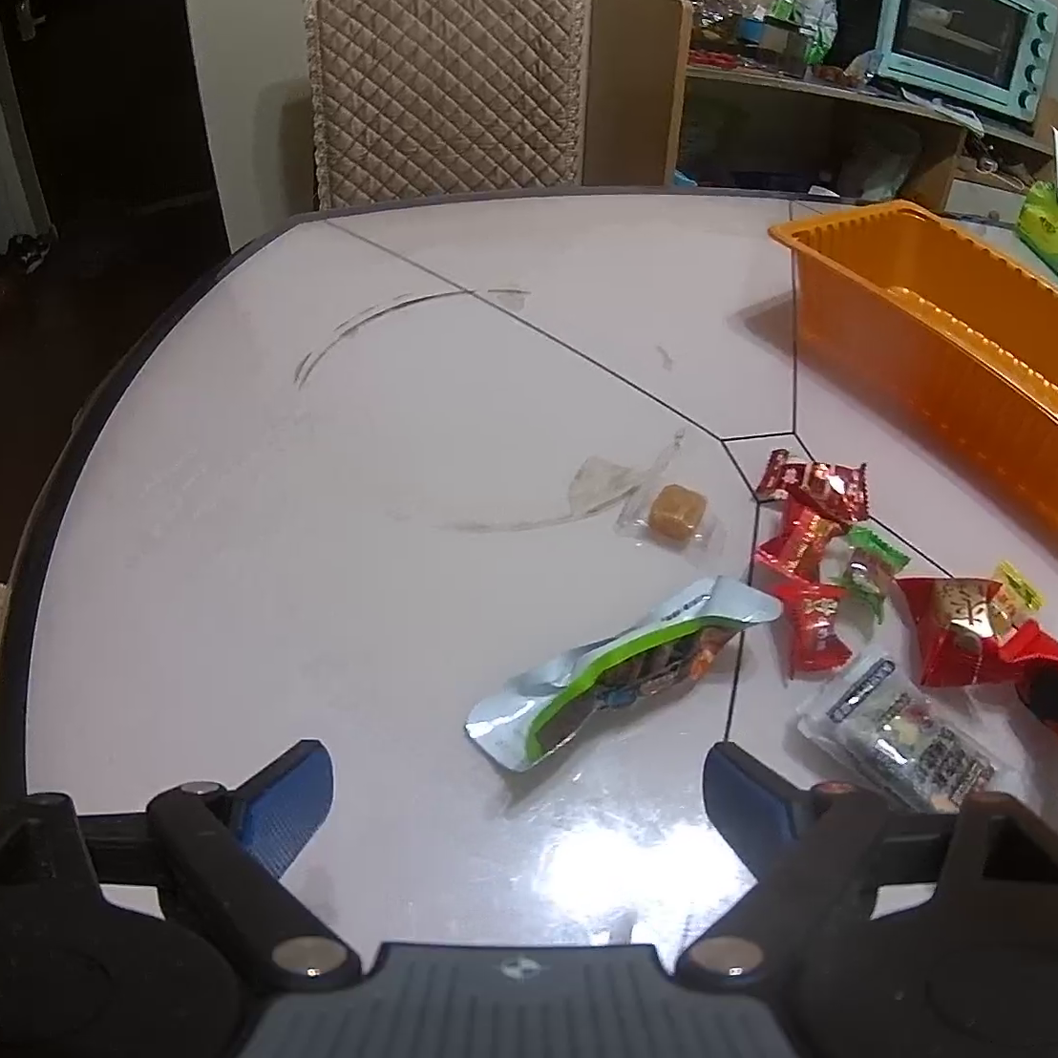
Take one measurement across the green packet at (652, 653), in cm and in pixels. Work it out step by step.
Physical size: about 11.8 cm
Opposite edges: (479, 745), (765, 593)
Size in the image = sqrt((765 - 479)^2 + (745 - 593)^2) = 324 px
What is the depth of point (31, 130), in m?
1.92
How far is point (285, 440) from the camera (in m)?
0.35
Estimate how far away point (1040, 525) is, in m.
0.32
